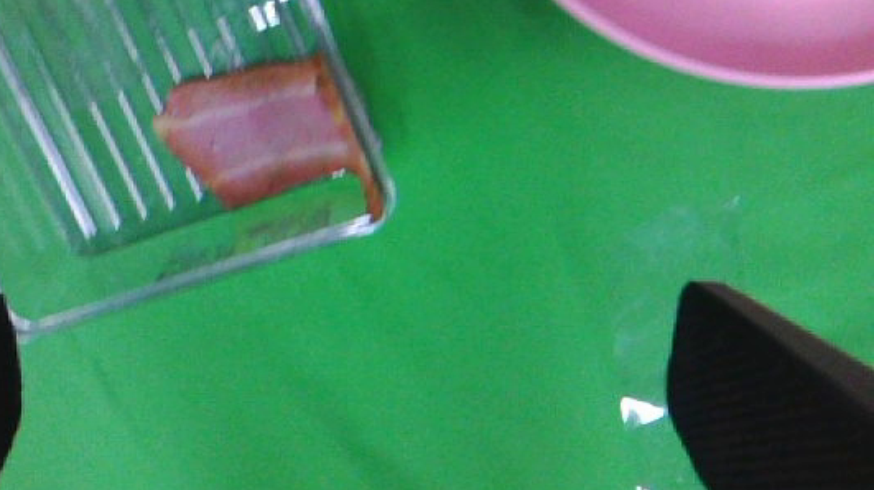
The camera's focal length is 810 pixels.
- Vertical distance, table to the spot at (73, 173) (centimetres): 0.0
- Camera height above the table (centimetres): 27.5
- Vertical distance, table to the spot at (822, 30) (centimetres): 1.6
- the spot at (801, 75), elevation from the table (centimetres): 3.2
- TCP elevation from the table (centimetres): 16.6
